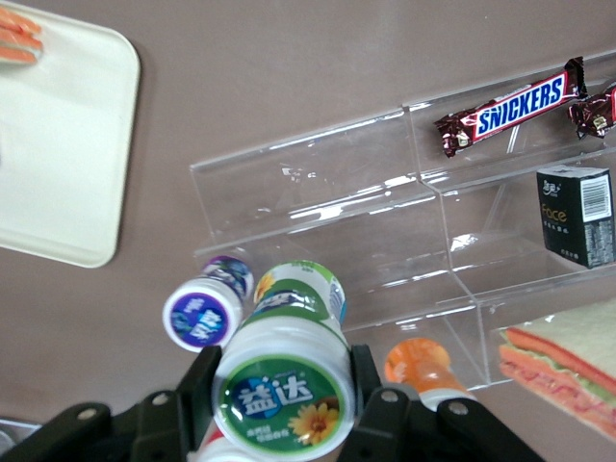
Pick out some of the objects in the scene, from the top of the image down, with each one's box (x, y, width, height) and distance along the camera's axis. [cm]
- white tray: [0, 1, 140, 267]; 41.1 cm
- Snickers candy bar: [434, 57, 153, 100]; 36.2 cm
- clear plastic organizer tray: [192, 68, 424, 320]; 42.6 cm
- Snickers candy bar: [569, 83, 47, 57]; 35.4 cm
- black box: [537, 166, 78, 102]; 27.8 cm
- sandwich: [500, 299, 116, 143]; 24.0 cm
- orange capped bottle: [385, 338, 90, 73]; 26.5 cm

